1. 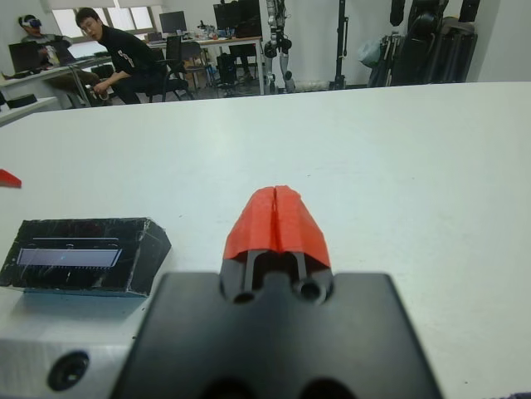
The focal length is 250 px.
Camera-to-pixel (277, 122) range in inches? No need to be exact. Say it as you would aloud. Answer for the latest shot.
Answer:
seventeen inches
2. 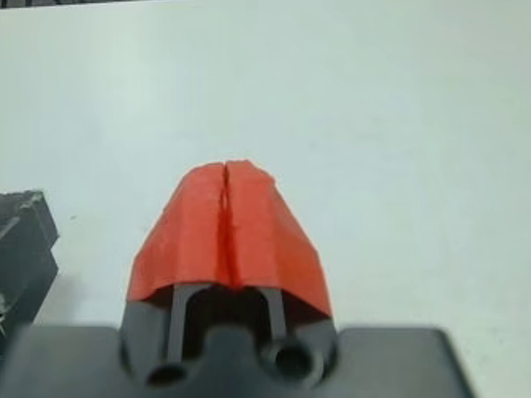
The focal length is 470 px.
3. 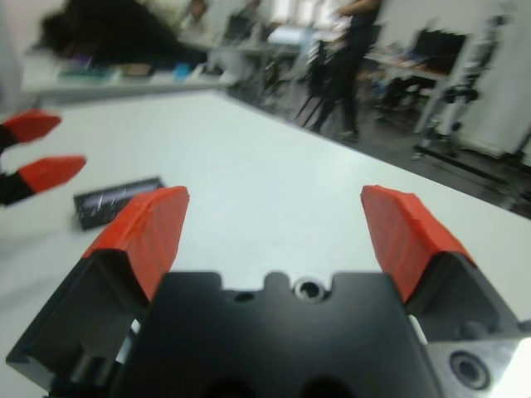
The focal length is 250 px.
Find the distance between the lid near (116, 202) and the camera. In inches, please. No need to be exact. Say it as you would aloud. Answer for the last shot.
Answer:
twelve inches
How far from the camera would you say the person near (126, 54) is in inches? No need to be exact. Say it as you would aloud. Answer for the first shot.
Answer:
eighty-four inches
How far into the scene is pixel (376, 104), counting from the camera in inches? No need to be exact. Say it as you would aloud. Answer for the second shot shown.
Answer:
thirteen inches
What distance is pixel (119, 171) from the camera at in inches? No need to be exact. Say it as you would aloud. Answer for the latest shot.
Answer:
sixteen inches
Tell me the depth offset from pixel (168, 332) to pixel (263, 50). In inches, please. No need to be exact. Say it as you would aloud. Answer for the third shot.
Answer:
one hundred ten inches
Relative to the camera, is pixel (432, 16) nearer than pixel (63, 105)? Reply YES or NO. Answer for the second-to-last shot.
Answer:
NO
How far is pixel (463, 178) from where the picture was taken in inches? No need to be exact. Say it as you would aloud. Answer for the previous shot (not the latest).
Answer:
ten inches
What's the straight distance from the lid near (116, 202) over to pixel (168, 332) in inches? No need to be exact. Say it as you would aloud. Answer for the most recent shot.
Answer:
thirteen inches
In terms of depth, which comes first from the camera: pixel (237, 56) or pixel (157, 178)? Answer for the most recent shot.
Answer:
pixel (157, 178)
